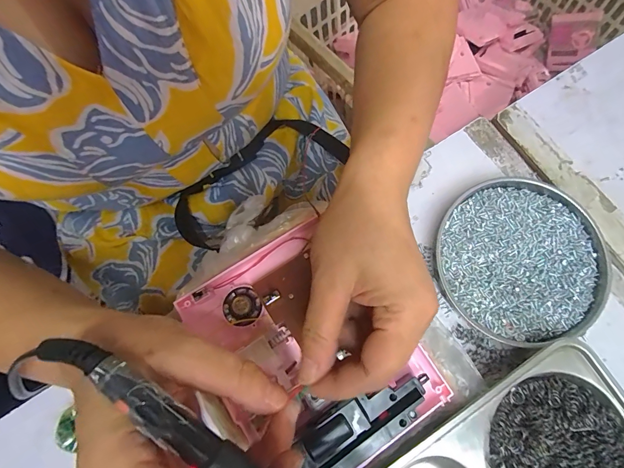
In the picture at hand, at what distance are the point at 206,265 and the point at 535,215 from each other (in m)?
0.274

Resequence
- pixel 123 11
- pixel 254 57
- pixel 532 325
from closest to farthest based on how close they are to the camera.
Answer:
pixel 123 11, pixel 254 57, pixel 532 325

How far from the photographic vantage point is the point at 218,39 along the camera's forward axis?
21.2 centimetres

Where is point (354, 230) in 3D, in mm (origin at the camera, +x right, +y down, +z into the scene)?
(23, -2, 183)

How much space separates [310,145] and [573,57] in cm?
108.5

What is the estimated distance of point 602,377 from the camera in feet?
0.725

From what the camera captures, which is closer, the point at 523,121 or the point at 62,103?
the point at 62,103

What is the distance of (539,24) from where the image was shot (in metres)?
1.039

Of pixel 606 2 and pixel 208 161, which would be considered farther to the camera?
pixel 606 2

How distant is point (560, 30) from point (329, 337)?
4.234ft

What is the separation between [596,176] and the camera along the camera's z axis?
0.293 meters

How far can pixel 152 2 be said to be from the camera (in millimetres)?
183

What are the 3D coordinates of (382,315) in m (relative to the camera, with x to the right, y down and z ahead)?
(0.036, 0.042, 0.176)

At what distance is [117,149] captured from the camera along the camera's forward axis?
0.224 m

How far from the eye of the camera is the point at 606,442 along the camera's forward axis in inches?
8.41

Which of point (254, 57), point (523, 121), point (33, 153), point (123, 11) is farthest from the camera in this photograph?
point (523, 121)

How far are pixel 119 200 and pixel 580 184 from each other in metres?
0.414

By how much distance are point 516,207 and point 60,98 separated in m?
0.317

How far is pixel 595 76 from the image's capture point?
0.319 meters

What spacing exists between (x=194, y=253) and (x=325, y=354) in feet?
0.787

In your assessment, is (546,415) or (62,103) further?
(546,415)

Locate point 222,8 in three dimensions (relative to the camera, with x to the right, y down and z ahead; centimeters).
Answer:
(-4.9, -12.7, 20.3)

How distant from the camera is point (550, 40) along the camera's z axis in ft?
3.358
